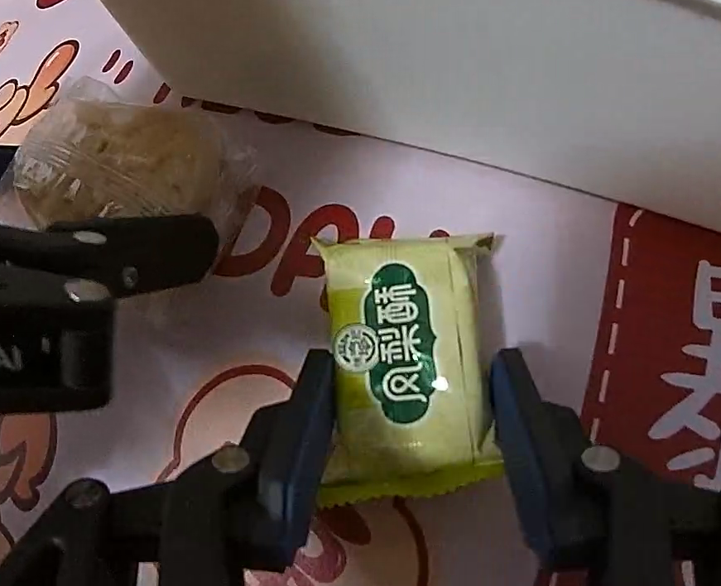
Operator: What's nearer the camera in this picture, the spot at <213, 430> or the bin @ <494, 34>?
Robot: The bin @ <494, 34>
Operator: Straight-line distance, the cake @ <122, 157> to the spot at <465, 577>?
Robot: 149 mm
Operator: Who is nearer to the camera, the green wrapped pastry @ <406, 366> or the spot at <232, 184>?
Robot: The green wrapped pastry @ <406, 366>
